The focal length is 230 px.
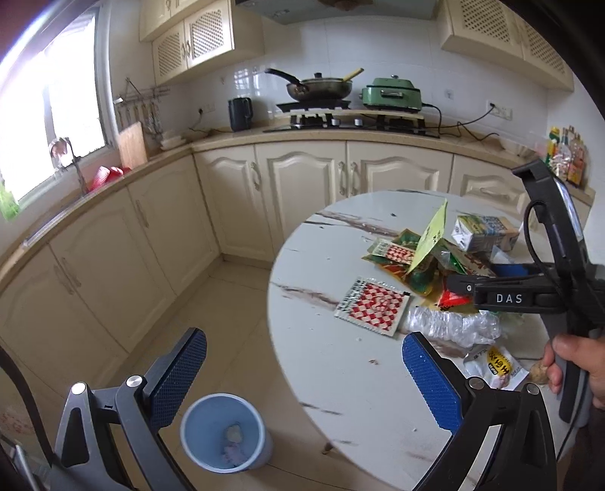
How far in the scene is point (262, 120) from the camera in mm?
1386

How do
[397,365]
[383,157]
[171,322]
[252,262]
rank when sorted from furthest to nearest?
[252,262] > [171,322] > [383,157] > [397,365]

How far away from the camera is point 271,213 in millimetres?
1169

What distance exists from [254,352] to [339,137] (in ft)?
3.183

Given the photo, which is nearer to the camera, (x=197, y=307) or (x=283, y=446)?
(x=283, y=446)

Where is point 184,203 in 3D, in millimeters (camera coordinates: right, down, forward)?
(-659, -275, 1157)

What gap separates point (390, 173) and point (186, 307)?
1.230m

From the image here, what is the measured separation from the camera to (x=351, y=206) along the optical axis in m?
0.488

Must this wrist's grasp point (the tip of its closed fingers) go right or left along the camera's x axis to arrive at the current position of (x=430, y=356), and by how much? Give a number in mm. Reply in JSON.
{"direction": "right", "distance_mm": 56}

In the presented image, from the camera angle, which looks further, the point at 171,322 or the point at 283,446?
the point at 171,322

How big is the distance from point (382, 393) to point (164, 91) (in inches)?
82.27

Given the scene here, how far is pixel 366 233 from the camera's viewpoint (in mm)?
396

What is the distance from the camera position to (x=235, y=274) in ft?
4.554

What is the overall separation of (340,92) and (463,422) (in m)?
1.136

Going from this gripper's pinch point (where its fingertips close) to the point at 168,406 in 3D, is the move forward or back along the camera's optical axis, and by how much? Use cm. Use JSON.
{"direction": "back", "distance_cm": 6.6}

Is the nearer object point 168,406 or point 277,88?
point 168,406

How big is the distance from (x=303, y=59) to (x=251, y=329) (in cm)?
155.4

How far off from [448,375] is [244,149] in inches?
44.83

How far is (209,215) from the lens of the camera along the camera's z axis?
1334 mm

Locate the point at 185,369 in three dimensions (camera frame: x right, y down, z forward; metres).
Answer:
(-0.051, 0.050, 0.082)

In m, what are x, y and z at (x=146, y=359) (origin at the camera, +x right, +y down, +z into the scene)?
(-0.790, 0.536, 0.895)

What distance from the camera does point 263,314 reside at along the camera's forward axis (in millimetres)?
1124

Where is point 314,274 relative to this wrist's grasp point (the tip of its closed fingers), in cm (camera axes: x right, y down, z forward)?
(1.4, -0.6, 18.5)

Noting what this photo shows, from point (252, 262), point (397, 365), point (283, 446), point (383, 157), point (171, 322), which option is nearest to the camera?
point (397, 365)

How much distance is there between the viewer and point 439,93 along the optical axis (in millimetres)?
940

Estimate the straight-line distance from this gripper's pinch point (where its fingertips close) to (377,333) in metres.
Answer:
0.136

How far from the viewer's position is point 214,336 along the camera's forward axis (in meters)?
1.027
